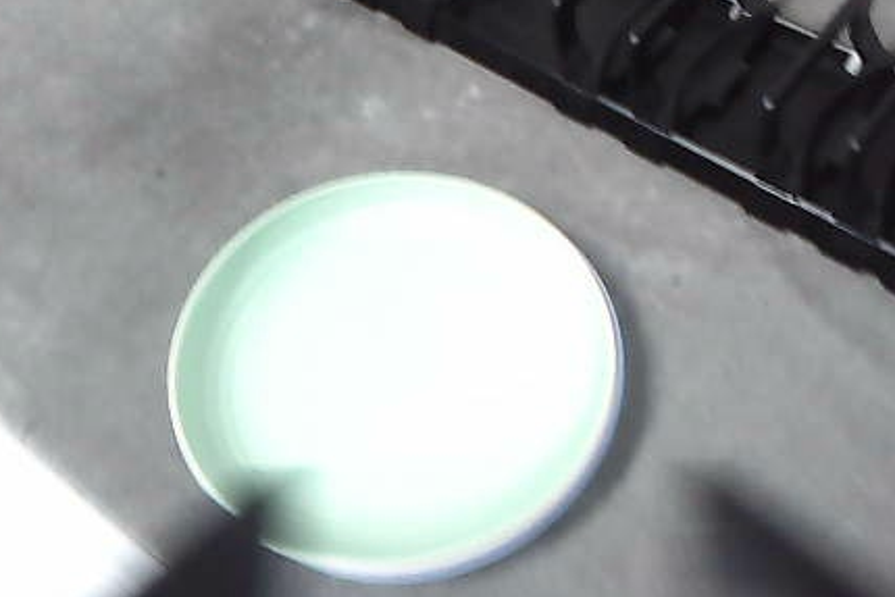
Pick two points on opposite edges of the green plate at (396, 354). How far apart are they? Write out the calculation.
Real size ≈ 20.5 cm
Opposite edges: (236, 237), (560, 511)
Size in pixels = √((560 − 236)² + (511 − 237)²) = 424 px
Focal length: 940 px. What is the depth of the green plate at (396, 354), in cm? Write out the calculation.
Distance = focal length × real size / size in pixels = 940 × 20.5 / 424 = 45.4 cm
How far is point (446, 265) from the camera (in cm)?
48.2
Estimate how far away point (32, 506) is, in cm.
45.0
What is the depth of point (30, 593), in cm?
42.8
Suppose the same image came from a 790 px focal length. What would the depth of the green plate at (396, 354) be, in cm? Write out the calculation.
Distance = focal length × real size / size in pixels = 790 × 20.5 / 424 = 38.2 cm
